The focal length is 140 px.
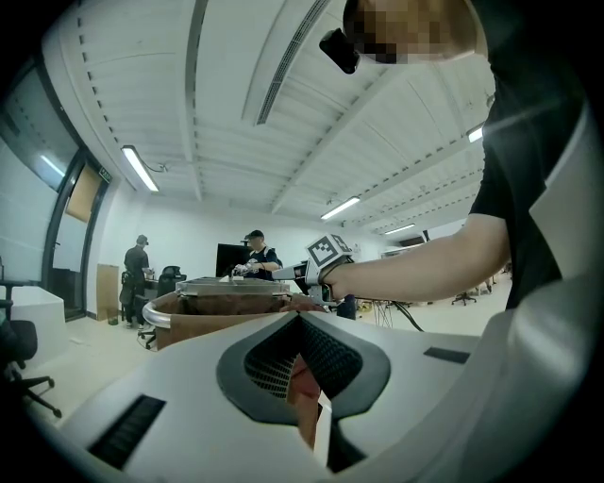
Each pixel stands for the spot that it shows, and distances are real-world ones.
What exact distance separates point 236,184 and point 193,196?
1.146 m

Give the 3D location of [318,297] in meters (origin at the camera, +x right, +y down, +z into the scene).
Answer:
(0.039, 0.129, 0.306)

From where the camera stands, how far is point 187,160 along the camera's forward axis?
165.0 centimetres

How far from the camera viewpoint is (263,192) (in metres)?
3.104

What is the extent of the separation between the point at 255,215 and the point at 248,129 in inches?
84.58

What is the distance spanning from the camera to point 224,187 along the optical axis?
2756 millimetres

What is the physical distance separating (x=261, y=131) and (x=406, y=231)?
5074 mm

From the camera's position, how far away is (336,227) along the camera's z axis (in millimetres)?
4560

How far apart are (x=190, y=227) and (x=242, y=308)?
3.117 metres

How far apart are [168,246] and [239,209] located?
70.61 inches

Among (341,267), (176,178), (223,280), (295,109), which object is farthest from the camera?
(176,178)

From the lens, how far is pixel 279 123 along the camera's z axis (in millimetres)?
1497

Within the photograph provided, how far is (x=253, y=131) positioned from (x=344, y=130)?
3.947 feet

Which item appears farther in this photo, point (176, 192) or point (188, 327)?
point (176, 192)

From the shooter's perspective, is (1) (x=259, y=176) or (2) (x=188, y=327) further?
(1) (x=259, y=176)

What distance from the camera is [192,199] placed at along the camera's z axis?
275.1cm

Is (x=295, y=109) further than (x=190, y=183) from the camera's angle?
No

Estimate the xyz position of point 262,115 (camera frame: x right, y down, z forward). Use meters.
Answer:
(-0.390, -1.272, 1.143)

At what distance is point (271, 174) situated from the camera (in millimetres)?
2501

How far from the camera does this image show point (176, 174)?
6.719 ft

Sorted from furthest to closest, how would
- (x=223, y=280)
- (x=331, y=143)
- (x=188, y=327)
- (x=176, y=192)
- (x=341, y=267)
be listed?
1. (x=176, y=192)
2. (x=331, y=143)
3. (x=223, y=280)
4. (x=341, y=267)
5. (x=188, y=327)

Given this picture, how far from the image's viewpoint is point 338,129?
5.096ft

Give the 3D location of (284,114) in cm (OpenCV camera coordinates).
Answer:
(-20.2, -152.3, 138.0)
